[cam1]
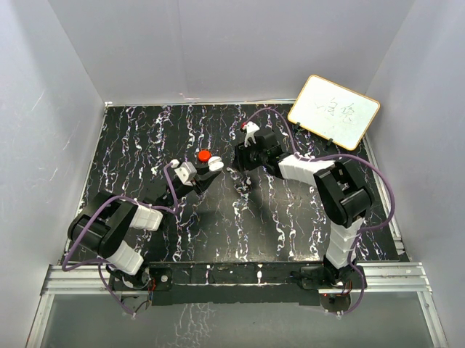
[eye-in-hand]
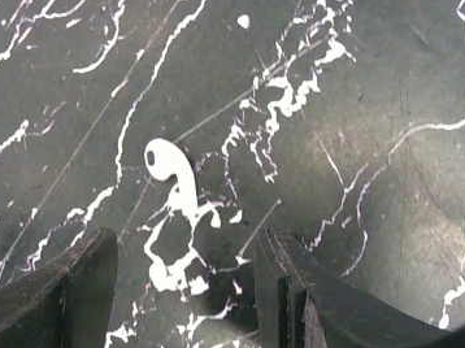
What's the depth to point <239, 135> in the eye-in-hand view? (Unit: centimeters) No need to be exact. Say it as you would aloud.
Twenty centimetres
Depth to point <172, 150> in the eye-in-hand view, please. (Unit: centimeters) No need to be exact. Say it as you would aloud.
Twenty centimetres
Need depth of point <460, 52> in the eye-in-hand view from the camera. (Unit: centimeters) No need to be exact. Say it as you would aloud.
Eighteen centimetres
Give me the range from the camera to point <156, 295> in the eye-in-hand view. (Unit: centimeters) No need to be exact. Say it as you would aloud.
Twenty centimetres
